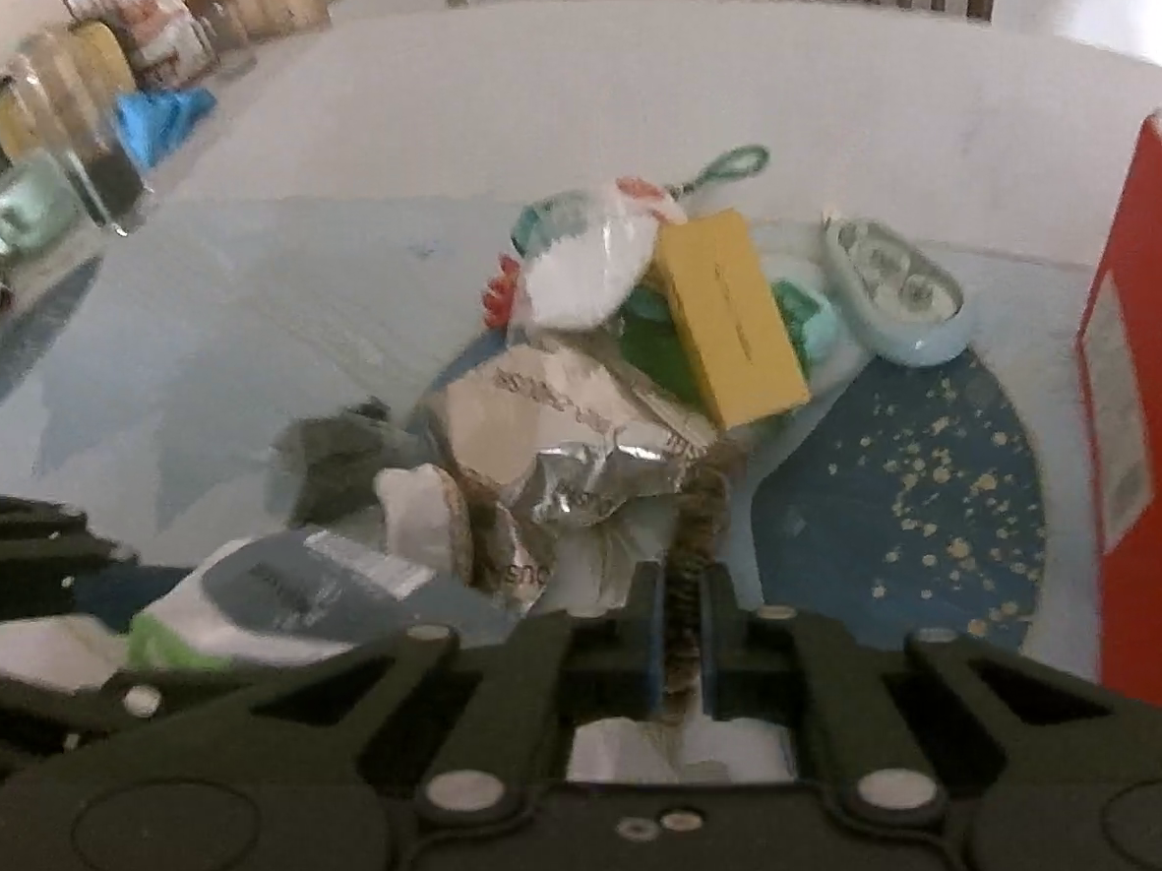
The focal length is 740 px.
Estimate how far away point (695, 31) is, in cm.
49.6
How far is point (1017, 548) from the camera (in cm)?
22.6
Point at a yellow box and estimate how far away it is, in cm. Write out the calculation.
Pixel: (718, 294)
Endpoints: (691, 220), (764, 417)
Apparent size = √((764 − 691)² + (417 − 220)²) = 210 px
Physical size ≈ 7.2 cm
Distance = focal length × physical size ÷ apparent size = 740 × 7.2 ÷ 210 = 25.4 cm
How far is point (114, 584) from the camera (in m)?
0.13
